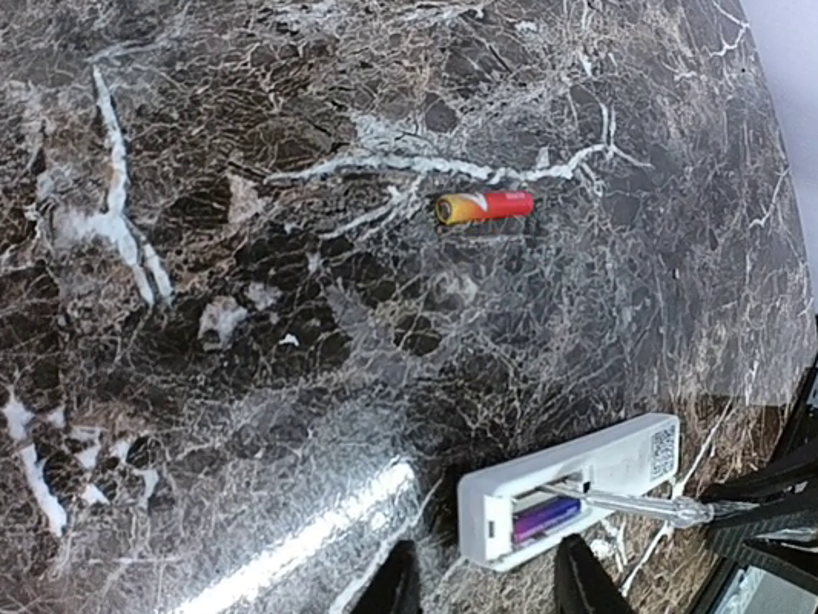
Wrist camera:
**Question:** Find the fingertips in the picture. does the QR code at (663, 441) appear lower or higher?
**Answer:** higher

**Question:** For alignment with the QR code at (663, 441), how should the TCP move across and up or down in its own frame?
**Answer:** right 3.6 inches / down 3.6 inches

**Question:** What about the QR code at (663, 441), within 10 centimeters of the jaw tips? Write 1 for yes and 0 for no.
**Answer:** 0

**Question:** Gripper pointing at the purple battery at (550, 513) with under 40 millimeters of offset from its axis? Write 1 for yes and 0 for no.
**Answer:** 0

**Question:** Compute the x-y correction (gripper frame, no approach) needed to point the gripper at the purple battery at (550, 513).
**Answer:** right 1.0 inches / down 3.0 inches

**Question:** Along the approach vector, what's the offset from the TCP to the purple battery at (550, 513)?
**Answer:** 3.1 inches

